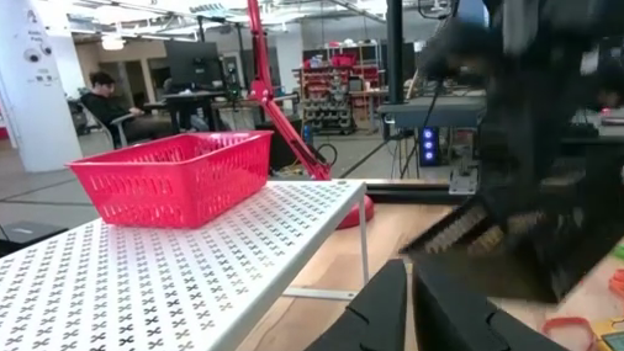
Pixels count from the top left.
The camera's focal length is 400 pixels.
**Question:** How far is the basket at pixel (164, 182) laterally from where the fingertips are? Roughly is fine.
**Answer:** left 17 cm

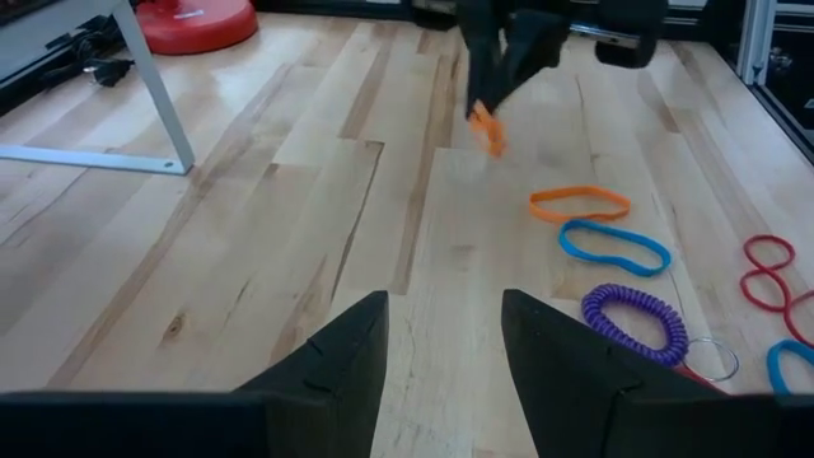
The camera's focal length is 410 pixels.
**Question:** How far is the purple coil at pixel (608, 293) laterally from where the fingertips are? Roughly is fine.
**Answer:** right 11 cm

